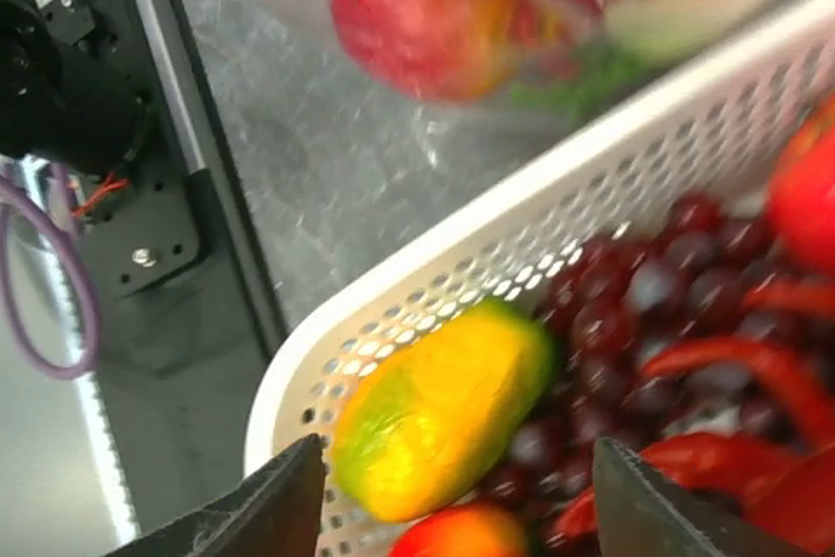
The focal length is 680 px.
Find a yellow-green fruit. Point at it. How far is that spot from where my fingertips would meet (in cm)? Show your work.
Where the fingertips would meet: at (457, 455), depth ≈ 14.9 cm
Yellow-green fruit: at (432, 418), depth ≈ 26.4 cm
Forward = object depth - fingertip depth = 26.4 - 14.9 = 11.5 cm
Right of the fingertips ≈ -1.1 cm
Down from the fingertips ≈ 0.2 cm
Total distance = √(forward² + right² + down²) = √(11.5² + (-1.1)² + 0.2²) = 11.6 cm
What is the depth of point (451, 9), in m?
0.212
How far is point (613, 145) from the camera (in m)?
0.230
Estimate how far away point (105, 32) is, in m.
0.405
